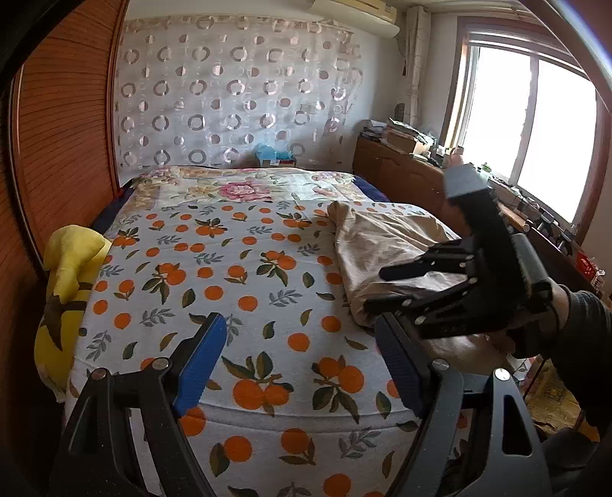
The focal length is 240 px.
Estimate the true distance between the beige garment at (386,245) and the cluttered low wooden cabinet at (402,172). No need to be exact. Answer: 157 centimetres
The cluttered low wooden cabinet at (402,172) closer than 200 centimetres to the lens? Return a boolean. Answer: true
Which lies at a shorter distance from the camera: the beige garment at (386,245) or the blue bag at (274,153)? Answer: the beige garment
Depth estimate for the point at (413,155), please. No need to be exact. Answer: 148 centimetres
